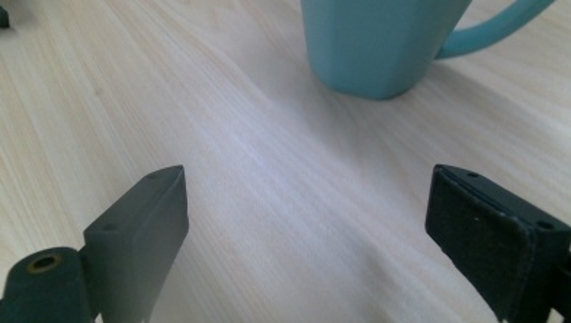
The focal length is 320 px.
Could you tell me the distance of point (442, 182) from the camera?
0.09 m

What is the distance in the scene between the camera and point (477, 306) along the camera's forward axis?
135 mm

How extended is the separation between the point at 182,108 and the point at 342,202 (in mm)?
109

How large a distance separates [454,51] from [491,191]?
0.408 ft

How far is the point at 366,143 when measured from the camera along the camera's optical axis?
0.17 meters

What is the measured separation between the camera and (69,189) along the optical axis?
0.547 feet

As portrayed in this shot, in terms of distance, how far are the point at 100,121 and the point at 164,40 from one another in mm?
73

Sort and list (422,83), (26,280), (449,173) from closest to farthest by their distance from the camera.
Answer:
1. (26,280)
2. (449,173)
3. (422,83)

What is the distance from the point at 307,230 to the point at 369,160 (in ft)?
0.17

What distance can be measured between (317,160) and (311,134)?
0.02 meters

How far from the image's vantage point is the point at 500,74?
0.618 ft

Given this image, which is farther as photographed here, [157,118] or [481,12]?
[481,12]

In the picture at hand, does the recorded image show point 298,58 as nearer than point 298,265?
No

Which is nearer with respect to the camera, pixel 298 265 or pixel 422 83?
pixel 298 265

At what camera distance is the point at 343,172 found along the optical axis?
0.17 metres

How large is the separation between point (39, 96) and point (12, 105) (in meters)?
0.02

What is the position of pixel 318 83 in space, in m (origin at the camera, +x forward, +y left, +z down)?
(0.194, -0.020, -0.047)

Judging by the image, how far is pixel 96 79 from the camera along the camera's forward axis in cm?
20.5

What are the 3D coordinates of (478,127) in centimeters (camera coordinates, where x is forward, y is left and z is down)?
(17.4, -10.6, -1.9)

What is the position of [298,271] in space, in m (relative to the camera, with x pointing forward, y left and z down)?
(0.143, -0.006, 0.050)

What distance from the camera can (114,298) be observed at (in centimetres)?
6.4

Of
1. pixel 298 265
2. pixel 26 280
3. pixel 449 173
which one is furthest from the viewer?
pixel 298 265

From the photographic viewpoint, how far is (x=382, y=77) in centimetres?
17.2
